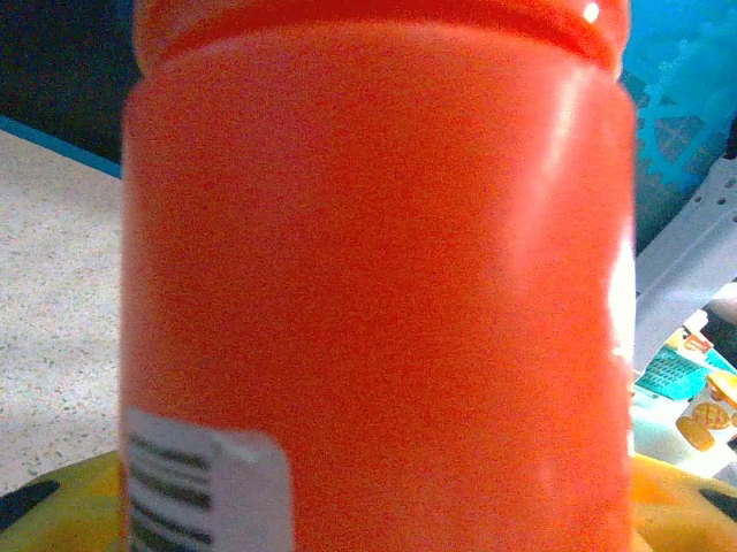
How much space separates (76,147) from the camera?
60.3 centimetres

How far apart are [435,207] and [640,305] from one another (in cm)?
38.1

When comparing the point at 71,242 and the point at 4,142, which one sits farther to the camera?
the point at 4,142

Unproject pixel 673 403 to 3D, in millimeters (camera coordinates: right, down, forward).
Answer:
(567, 238, 825)

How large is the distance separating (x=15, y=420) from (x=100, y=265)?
0.182 metres

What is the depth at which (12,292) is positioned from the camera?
0.351 metres

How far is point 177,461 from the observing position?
5.0 cm

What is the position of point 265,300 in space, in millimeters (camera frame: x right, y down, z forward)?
(-11, 3, 47)

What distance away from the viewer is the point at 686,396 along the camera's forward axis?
811 mm

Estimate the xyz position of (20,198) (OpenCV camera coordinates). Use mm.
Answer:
(-352, -78, 448)

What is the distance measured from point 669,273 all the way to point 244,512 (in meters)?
0.395

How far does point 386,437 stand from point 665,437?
0.834 m

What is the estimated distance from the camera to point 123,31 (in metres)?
0.542

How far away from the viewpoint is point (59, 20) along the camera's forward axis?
0.533 metres

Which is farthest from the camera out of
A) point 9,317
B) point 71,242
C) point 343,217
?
point 71,242

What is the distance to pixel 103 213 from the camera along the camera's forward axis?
1.621 feet

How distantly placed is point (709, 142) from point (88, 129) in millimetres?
871

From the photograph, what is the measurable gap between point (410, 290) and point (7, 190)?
55.5 cm

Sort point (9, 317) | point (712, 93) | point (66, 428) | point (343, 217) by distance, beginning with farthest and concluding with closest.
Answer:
point (712, 93)
point (9, 317)
point (66, 428)
point (343, 217)

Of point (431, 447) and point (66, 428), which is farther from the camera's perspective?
point (66, 428)

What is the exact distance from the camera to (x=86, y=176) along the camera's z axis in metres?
0.541

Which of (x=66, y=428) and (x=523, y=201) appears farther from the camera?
(x=66, y=428)

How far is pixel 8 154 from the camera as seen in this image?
501 mm
